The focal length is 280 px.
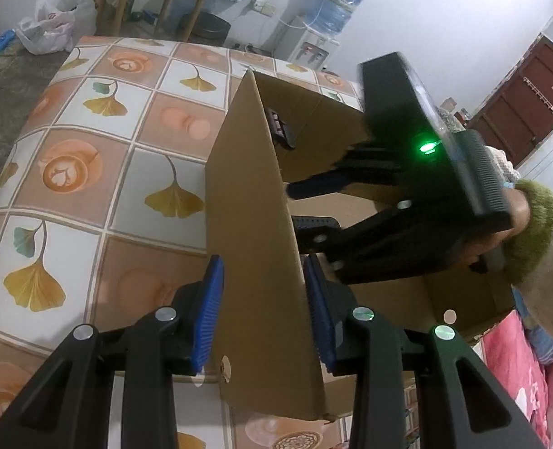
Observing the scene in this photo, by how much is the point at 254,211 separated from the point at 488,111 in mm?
3302

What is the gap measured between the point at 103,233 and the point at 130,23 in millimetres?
1679

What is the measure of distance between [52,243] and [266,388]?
17.4 centimetres

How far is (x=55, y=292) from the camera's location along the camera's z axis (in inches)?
5.59

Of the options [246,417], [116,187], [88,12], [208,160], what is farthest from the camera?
[88,12]

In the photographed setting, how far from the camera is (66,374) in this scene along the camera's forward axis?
0.166 feet

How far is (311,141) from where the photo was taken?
0.260 metres

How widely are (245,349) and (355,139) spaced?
0.223 metres

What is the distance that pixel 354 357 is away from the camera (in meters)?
0.069

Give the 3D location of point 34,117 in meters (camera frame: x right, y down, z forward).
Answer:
(-0.258, -0.106, 0.197)

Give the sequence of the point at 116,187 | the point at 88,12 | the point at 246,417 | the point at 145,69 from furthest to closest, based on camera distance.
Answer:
the point at 88,12, the point at 145,69, the point at 116,187, the point at 246,417

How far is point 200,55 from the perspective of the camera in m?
0.384

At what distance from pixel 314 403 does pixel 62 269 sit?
17.8cm

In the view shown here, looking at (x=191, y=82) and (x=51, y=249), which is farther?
(x=191, y=82)

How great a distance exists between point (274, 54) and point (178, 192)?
182.3 centimetres

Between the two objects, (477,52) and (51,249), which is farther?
(477,52)

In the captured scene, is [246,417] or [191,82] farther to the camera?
[191,82]

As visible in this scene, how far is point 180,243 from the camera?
0.705 ft

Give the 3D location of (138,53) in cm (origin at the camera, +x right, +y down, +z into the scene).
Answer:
(-20.0, -24.4, 31.2)

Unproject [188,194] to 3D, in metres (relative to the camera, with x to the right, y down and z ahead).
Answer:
(-0.079, -0.026, 0.241)

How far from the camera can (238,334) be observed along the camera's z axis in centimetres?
14.6

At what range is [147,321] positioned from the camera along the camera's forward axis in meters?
0.073

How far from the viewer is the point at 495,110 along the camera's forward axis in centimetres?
210.9
